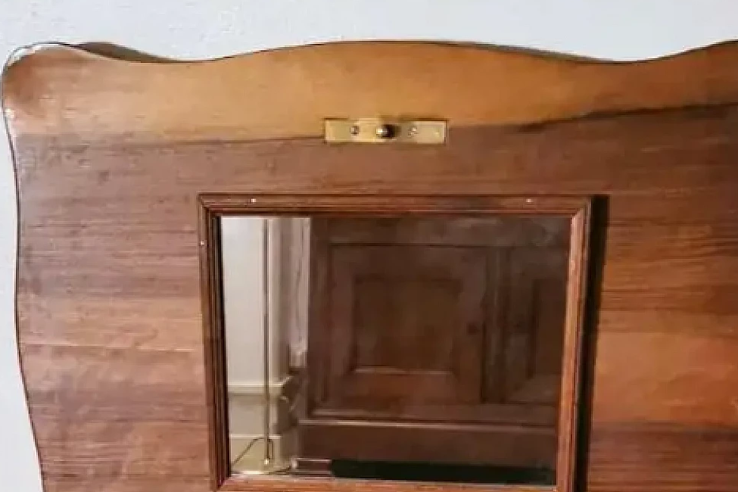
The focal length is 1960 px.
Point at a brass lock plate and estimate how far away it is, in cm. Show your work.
Location: (385, 132)
Edges: (324, 132), (446, 132)
Size in pixels = 446 - 324 = 122 px
True size ~ 6.7 cm
Depth = focal length * true size / size in pixels = 1960 * 6.7 / 122 = 107.6 cm
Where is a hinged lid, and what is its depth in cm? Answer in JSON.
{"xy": [505, 138], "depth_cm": 106.4}
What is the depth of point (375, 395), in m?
1.125
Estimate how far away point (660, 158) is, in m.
1.058
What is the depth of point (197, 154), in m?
1.091
